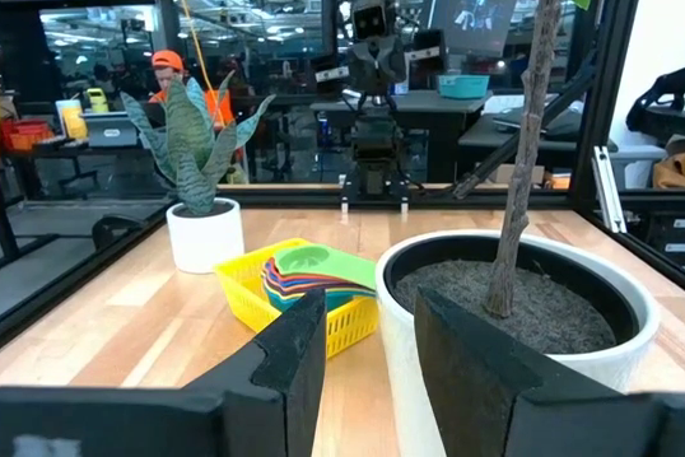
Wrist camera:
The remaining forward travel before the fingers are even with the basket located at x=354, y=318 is 8.7 in.
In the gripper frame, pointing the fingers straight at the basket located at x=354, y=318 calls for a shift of 0.4 in to the right and 5.6 in down.
